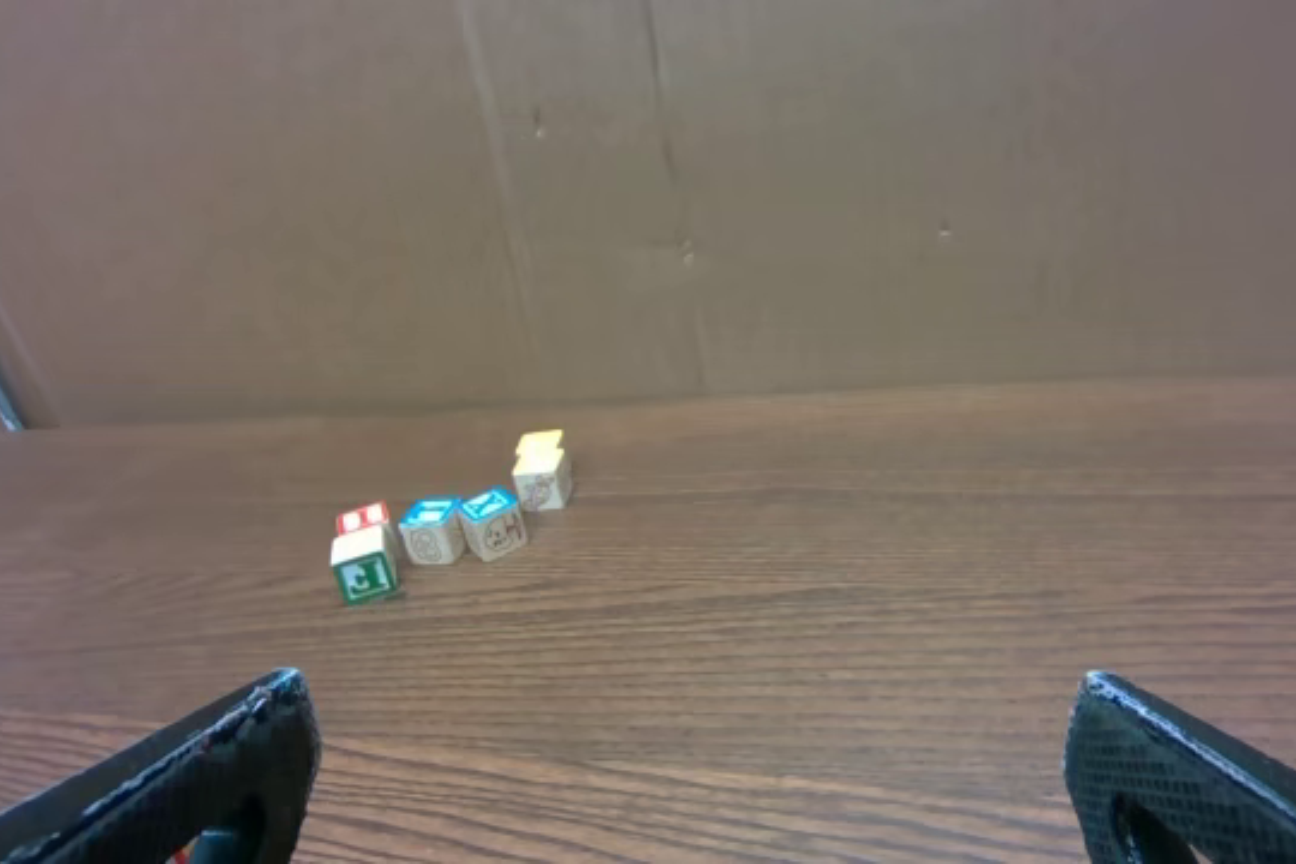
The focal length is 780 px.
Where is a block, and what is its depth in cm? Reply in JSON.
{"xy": [430, 524], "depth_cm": 46.8}
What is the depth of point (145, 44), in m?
0.642
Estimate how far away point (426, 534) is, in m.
0.470
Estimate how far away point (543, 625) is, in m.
0.412
